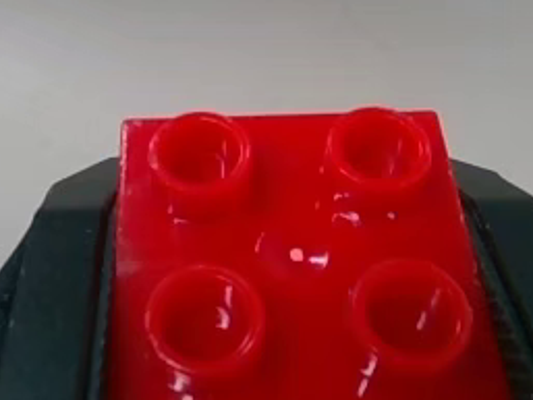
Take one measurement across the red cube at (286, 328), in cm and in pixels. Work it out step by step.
True size ≈ 3.1 cm
Edge pixels: (110, 333), (489, 323)
Apparent size = √((489 - 110)² + (333 - 323)²) = 379 px
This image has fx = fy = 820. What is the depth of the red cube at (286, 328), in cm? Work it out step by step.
Distance = focal length × true size / apparent size = 820 × 3.1 / 379 = 6.7 cm
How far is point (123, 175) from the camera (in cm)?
7.5
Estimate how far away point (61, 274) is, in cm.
7.1
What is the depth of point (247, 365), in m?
0.062
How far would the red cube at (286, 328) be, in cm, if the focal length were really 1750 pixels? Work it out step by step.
Distance = focal length × true size / apparent size = 1750 × 3.1 / 379 = 14.3 cm
